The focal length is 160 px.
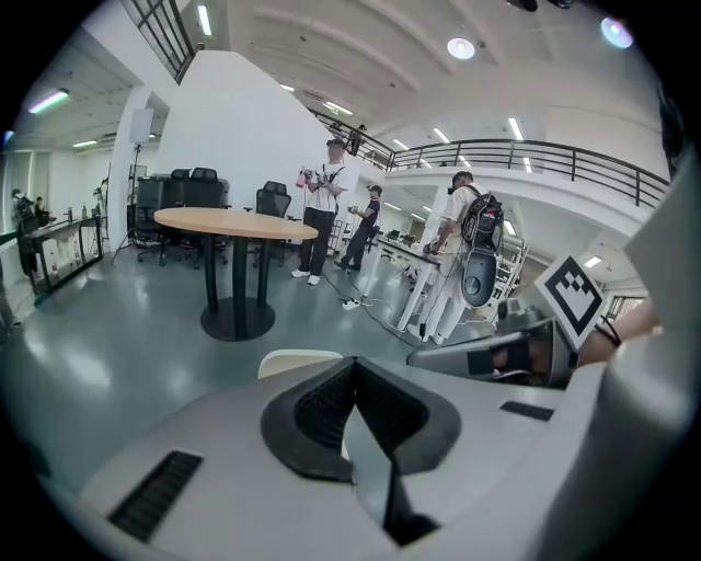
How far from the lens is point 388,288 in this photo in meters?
2.568

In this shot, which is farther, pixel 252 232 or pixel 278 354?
pixel 252 232

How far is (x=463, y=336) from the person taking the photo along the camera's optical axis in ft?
5.750

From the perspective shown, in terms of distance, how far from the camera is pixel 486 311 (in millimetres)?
2762

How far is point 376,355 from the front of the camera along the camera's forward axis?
3.842ft

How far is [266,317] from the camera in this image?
3.925ft

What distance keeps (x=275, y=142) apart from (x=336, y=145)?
149.9 cm

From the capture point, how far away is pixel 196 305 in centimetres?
101.6

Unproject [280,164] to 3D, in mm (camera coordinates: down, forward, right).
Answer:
(-1953, 2320, -1169)

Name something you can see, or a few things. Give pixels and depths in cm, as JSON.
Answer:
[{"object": "cream lid", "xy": [288, 358], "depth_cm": 26.8}, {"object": "round wooden table", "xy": [237, 228], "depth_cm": 52.4}]

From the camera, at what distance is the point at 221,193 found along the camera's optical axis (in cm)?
170.0

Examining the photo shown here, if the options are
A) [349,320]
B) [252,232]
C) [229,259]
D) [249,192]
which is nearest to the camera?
[252,232]

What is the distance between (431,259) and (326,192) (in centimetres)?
127.6

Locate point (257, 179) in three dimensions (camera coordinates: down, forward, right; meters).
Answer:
(-1.656, 2.227, -1.501)

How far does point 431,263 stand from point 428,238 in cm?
263.9

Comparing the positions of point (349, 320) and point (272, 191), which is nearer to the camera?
point (349, 320)

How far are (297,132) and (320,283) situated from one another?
8.764ft

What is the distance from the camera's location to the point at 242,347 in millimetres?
876
